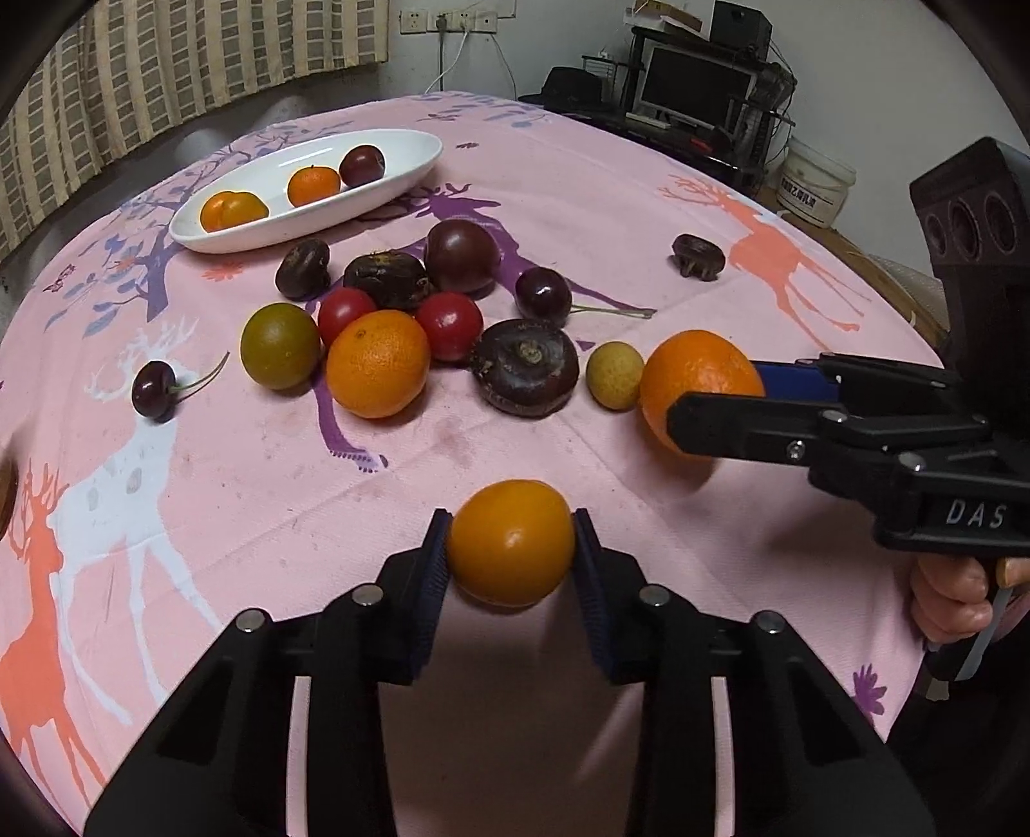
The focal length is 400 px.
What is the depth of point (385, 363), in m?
0.132
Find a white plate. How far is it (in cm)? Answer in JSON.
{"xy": [409, 152], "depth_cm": 31.0}
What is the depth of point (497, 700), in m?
0.095
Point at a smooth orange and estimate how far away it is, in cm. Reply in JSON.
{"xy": [509, 539], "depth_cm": 9.5}
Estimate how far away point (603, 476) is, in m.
0.140
